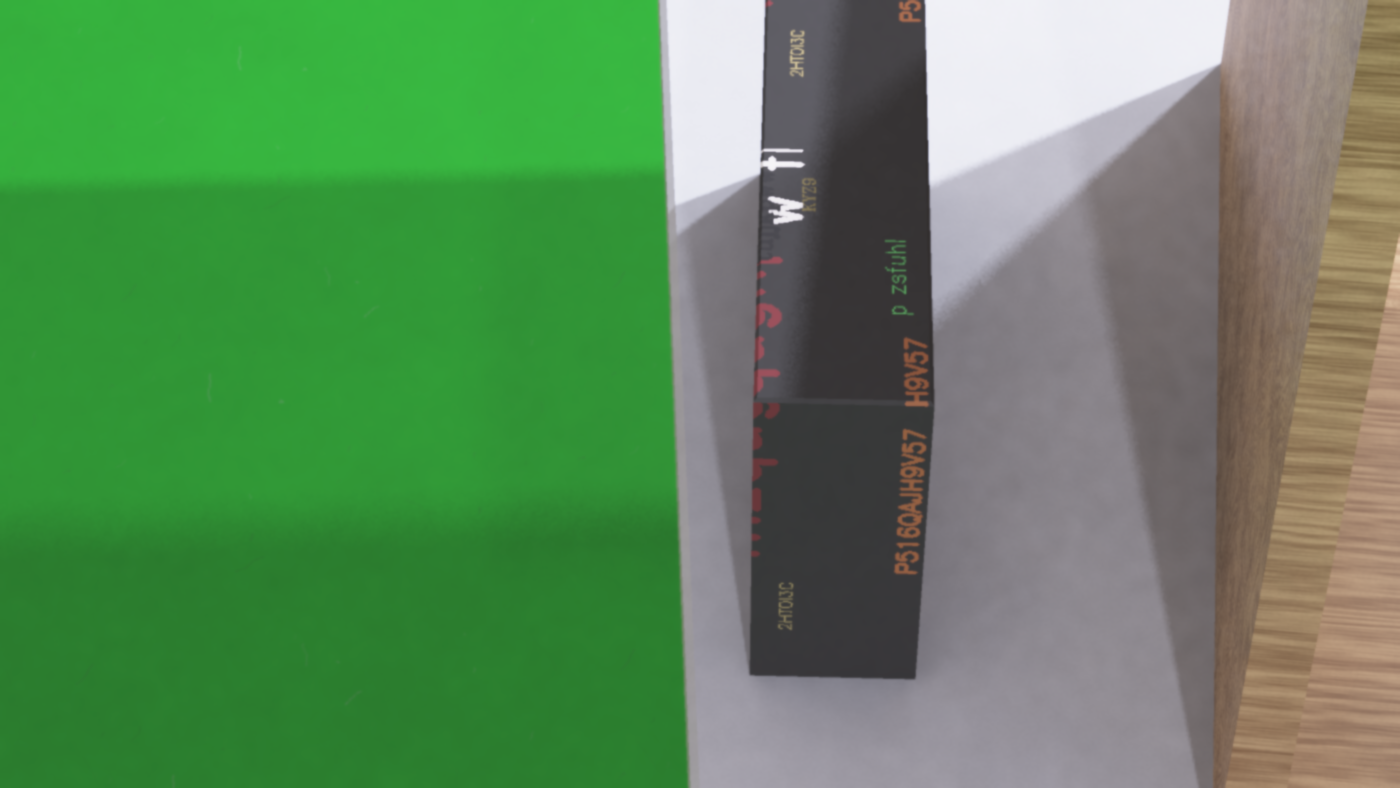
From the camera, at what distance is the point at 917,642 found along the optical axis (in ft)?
2.514

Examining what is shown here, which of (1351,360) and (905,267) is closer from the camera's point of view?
(1351,360)

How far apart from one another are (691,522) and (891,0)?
0.132m

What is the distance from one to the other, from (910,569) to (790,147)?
0.099 meters

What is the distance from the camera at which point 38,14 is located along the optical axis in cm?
191.9

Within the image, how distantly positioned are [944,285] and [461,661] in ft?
2.511

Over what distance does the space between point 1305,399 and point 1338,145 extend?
6.0cm

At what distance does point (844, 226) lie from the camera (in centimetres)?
74.7

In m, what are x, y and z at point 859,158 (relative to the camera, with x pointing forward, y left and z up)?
(0.762, -0.036, 0.053)

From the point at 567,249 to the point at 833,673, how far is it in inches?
40.38

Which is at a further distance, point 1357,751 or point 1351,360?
point 1357,751

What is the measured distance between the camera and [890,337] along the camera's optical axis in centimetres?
72.3

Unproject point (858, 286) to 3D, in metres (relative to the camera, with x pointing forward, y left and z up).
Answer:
(0.734, -0.034, 0.023)

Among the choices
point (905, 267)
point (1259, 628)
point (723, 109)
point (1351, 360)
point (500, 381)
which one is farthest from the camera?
point (500, 381)

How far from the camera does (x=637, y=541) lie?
1646mm

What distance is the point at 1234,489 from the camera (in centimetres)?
76.2

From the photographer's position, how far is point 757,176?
2.931 ft

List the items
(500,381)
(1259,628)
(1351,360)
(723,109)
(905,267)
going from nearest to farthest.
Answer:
(1351,360) < (1259,628) < (905,267) < (723,109) < (500,381)

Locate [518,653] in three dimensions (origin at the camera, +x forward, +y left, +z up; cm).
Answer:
(159.8, 8.5, -12.2)

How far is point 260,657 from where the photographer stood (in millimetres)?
1597

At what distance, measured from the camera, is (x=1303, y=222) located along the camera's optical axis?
649 millimetres

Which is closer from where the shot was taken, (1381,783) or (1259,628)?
(1259,628)

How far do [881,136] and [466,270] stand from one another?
3.352ft
